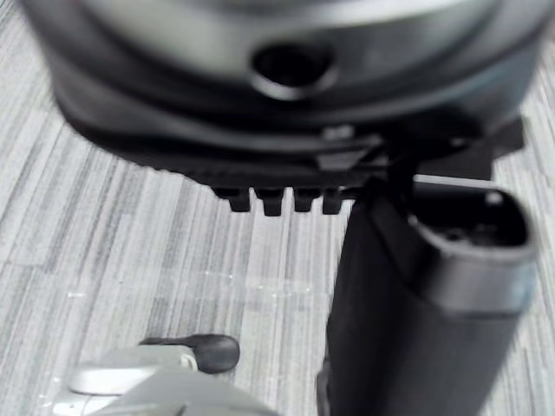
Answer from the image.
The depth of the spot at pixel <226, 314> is 56 cm.
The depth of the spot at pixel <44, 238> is 53 cm.
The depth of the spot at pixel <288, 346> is 57 cm.
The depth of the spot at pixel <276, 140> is 5 cm.
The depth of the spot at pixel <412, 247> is 4 cm.
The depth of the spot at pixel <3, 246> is 51 cm.
